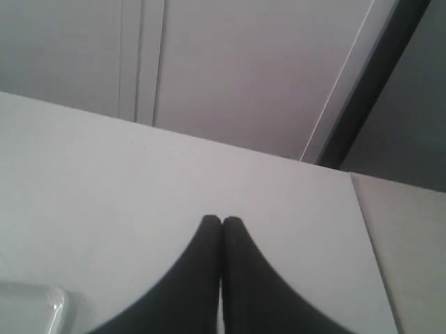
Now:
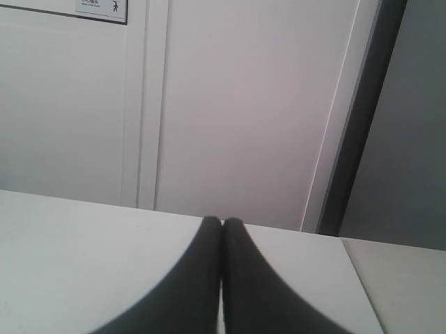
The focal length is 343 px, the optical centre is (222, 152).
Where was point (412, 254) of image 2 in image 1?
[423, 197]
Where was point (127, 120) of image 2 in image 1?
[125, 17]
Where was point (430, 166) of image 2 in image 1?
out of view
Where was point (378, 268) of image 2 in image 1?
[385, 210]
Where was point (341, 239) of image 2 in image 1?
[350, 175]
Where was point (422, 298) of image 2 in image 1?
[427, 246]
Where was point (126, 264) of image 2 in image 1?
[118, 187]
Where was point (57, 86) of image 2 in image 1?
out of view
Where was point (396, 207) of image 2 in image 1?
[410, 142]
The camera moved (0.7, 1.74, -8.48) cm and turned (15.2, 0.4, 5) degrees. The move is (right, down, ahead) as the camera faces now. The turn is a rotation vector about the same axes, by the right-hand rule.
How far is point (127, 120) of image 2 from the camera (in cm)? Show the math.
Same point in image 1: (125, 17)
Lens distortion: small
With the camera's turn undone = (125, 17) rotated by (-15.2, -0.4, -5) degrees = (122, 122)
Disparity in x = 122 - 127 = -5 px, too small to triangulate
Depth: about 114.7 cm
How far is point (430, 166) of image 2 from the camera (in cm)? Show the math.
Same point in image 1: out of view, so can't triangulate
Depth: about 101.1 cm
